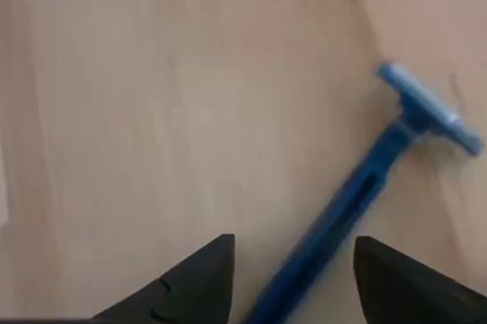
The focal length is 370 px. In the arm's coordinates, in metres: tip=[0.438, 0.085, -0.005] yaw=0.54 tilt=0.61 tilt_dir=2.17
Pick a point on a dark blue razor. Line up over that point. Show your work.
Dark blue razor: pixel (361, 196)
Going straight down, the gripper lands at: (301, 250)
Error right in the image ≈ 0.020 m
Error up in the image ≈ 0.018 m
Image right, in the arm's axes = (cos(yaw), sin(yaw)) = (cos(0.54), sin(0.54)) = (0.858, 0.514)
Image up, in the arm's axes = (-sin(yaw), cos(yaw)) = (-0.514, 0.858)
Move = error right · image right + error up · image up = 0.020 · (0.858, 0.514) + 0.018 · (-0.514, 0.858) = (0.008, 0.026) m
Target = tip + move = (0.438, 0.085) + (0.008, 0.026) = (0.446, 0.111) m
Distance to move = √(0.008² + 0.026²) = 0.027 m
Lined up to begin with (within 0.02 m)? 0.027 ≥ 0.02, so no
